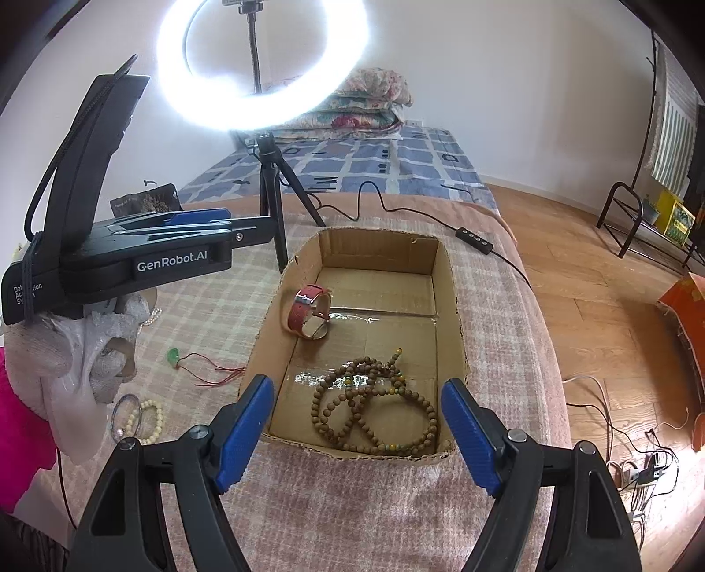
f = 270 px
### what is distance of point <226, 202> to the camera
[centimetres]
The depth is 57.0 cm.

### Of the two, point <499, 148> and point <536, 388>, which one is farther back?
That's point <499, 148>.

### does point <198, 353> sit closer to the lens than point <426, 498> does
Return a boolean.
false

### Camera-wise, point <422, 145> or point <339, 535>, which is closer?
Point <339, 535> is the nearer one.

